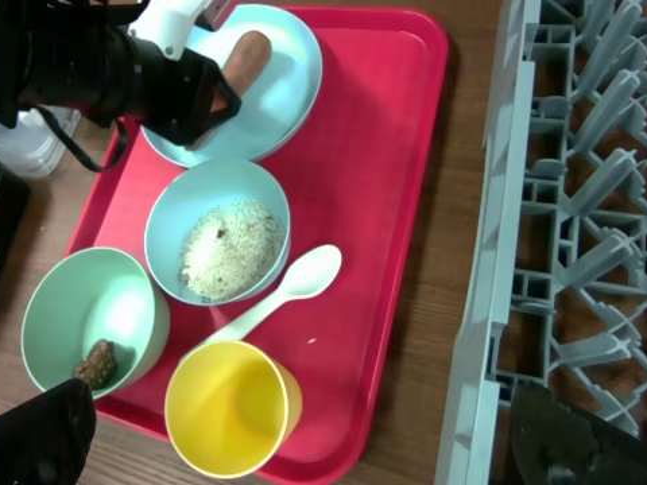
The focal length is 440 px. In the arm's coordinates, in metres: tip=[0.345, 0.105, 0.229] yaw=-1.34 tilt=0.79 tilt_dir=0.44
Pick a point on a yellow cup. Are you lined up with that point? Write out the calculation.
Yellow cup: pixel (228, 407)
Where the gripper would land, going straight down: (369, 398)
Error right in the image: about -0.102 m
Error up in the image: about -0.007 m
Image right, in the arm's axes = (cos(yaw), sin(yaw)) = (cos(-1.34), sin(-1.34)) = (0.229, -0.973)
Image up, in the arm's axes = (-sin(yaw), cos(yaw)) = (0.973, 0.229)
Move = error right * image right + error up * image up = -0.102 * (0.229, -0.973) + (-0.007) * (0.973, 0.229) = (-0.030, 0.098) m
Target = tip + move = (0.345, 0.105) + (-0.030, 0.098) = (0.315, 0.203) m
Distance to move = sqrt((-0.030)^2 + 0.098^2) = 0.102 m
Lined up (within 0.02 m)? 0.102 >= 0.02, so no
